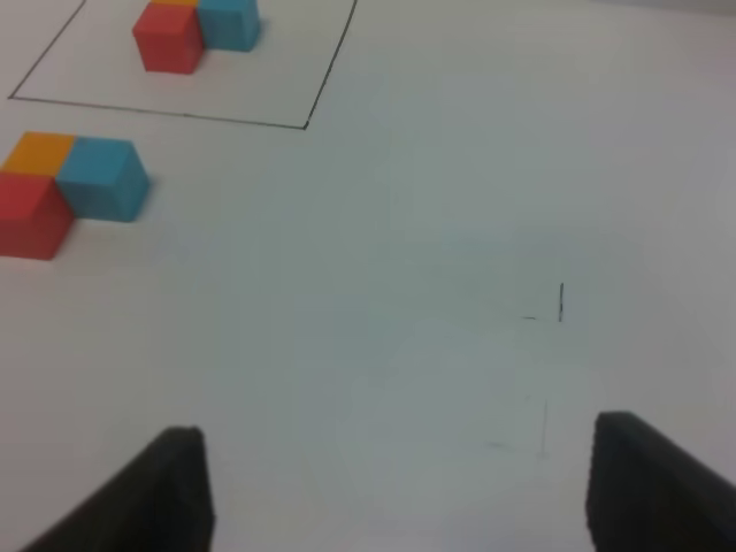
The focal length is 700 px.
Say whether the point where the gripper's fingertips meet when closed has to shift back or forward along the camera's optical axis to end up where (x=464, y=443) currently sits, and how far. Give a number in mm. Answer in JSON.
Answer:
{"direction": "forward", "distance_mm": 253}

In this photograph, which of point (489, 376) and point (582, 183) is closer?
point (489, 376)

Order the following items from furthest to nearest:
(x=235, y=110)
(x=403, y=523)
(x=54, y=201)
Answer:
1. (x=235, y=110)
2. (x=54, y=201)
3. (x=403, y=523)

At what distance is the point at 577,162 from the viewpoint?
50.8cm

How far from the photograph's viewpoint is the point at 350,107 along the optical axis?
1.800 ft

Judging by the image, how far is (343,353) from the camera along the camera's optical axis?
40.8 cm

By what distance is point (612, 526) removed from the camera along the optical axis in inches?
4.33

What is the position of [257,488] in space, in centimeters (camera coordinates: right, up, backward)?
(-5.8, -10.7, -35.8)

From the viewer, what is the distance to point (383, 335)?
0.416m

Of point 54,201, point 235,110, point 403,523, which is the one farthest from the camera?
point 235,110

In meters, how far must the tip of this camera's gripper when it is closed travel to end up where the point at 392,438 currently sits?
0.261

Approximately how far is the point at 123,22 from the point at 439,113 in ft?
0.977

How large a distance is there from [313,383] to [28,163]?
0.244 metres

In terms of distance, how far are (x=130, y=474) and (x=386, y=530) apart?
0.267 m

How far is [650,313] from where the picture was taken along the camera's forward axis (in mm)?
425

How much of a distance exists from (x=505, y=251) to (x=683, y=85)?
0.236 m

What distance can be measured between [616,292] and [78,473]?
1.061ft

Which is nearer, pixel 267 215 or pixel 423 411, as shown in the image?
pixel 423 411

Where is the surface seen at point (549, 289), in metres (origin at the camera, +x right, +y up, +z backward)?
(0.111, -0.008, -0.437)

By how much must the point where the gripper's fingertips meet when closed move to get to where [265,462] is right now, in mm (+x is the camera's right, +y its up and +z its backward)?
(-57, -67, -246)

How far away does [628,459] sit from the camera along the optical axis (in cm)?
10.2

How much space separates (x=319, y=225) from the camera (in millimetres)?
471

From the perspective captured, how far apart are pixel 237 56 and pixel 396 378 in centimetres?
33.4

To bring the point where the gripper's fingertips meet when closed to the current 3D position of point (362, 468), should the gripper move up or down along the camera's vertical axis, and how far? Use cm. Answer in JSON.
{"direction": "down", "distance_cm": 6.9}

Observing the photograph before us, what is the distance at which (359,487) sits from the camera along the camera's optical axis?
1.173 feet

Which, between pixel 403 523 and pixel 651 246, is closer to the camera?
pixel 403 523

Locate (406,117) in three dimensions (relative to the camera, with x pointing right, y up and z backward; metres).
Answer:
(0.028, 0.123, -0.540)
